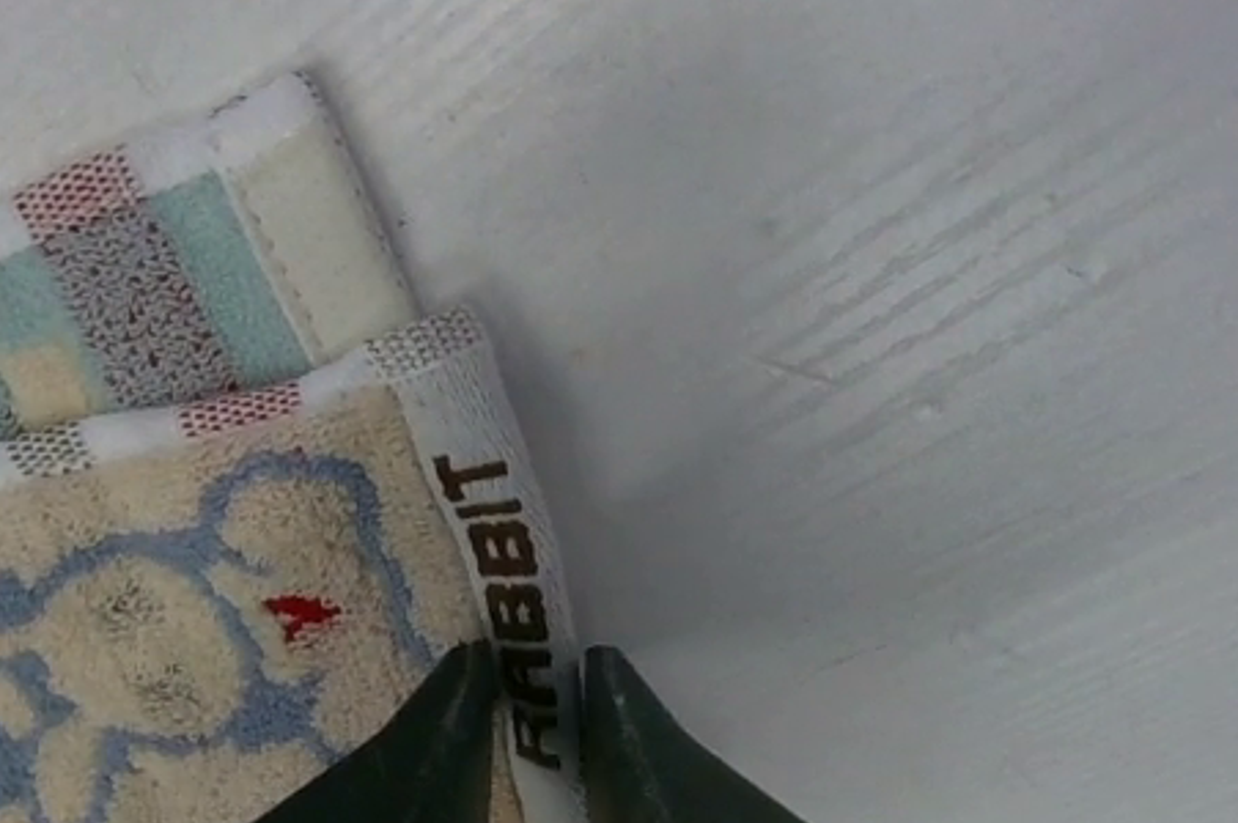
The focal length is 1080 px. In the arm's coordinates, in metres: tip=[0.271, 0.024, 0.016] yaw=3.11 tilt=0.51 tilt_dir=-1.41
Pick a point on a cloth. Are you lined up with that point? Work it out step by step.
Cloth: at (59, 662)
Spot straight below the gripper: (539, 659)
Offset right in the picture: about -0.074 m
Offset up in the picture: about -0.006 m
Picture right, in the arm's axes = (cos(yaw), sin(yaw)) = (cos(3.11), sin(3.11)) = (-1.000, 0.032)
Picture up, in the arm's axes = (-sin(yaw), cos(yaw)) = (-0.032, -1.000)
Move = offset right * picture right + offset up * picture up = -0.074 * (-1.000, 0.032) + (-0.006) * (-0.032, -1.000) = (0.074, 0.004) m
Goal = tip + move = (0.271, 0.024) + (0.074, 0.004) = (0.345, 0.028) m
Length of the move = sqrt(0.074^2 + 0.004^2) = 0.074 m
Lined up (within 0.02 m)? 0.074 >= 0.02, so no
